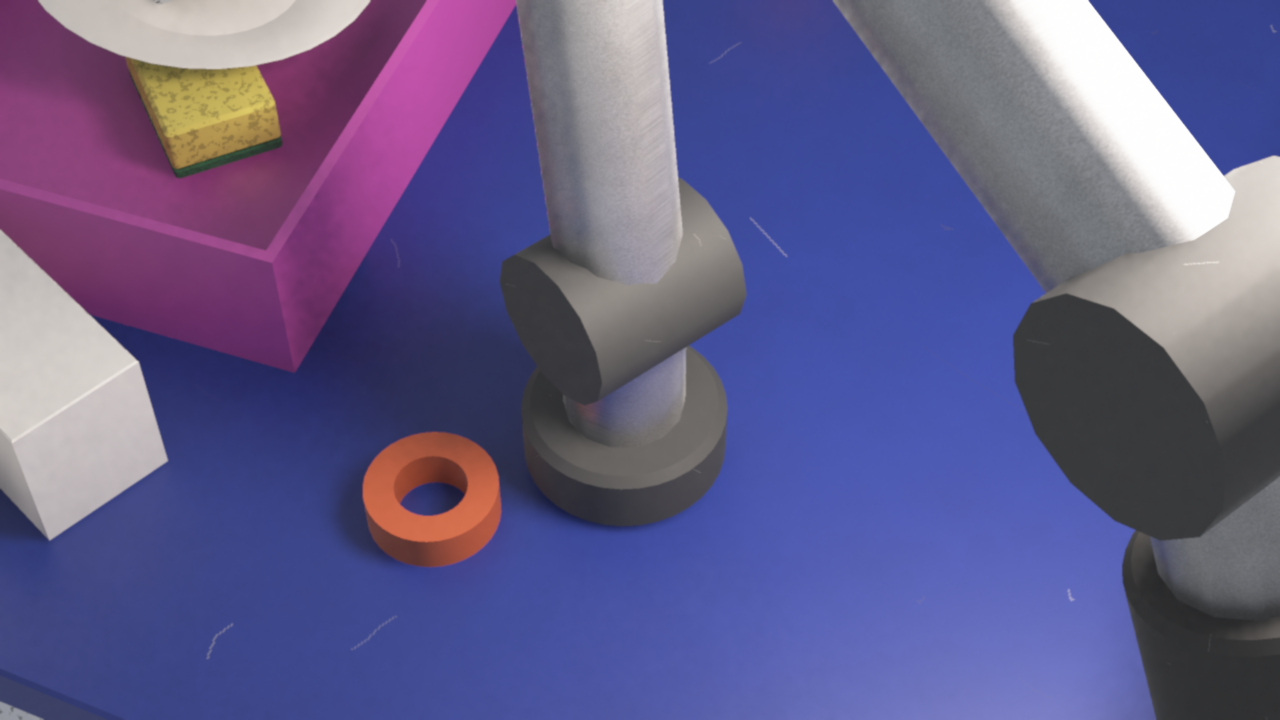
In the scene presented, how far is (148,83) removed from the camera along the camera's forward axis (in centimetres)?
103.0

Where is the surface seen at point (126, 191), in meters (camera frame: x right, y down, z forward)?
(-0.255, -0.084, 1.026)

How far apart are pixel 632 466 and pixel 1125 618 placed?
0.711 ft

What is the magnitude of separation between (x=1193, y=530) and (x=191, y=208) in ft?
2.106

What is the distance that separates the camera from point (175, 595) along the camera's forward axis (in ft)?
2.874

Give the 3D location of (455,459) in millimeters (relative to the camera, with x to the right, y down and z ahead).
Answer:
(-80, 43, 898)

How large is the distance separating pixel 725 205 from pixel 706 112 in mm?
67

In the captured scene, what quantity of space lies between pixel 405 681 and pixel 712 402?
0.584 feet

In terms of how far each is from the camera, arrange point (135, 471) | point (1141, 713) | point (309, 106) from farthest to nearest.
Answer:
point (309, 106)
point (135, 471)
point (1141, 713)

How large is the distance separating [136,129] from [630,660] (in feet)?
1.322

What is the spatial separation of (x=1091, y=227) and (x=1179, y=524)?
75 mm

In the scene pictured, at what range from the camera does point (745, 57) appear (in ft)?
3.582

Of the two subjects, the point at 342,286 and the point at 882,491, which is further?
the point at 342,286

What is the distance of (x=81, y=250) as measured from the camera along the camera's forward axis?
94.0 centimetres

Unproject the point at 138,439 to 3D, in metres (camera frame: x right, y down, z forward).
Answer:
(-0.218, 0.035, 0.897)

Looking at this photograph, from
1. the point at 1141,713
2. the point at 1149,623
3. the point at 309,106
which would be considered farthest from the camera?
the point at 309,106

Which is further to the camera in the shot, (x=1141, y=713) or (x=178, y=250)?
(x=178, y=250)

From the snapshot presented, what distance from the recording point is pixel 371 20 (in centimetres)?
110.7

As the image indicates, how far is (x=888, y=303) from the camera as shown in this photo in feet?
3.217

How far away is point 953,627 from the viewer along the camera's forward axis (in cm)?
86.4

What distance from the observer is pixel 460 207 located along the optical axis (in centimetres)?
102.2

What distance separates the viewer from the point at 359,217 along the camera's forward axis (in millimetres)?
981
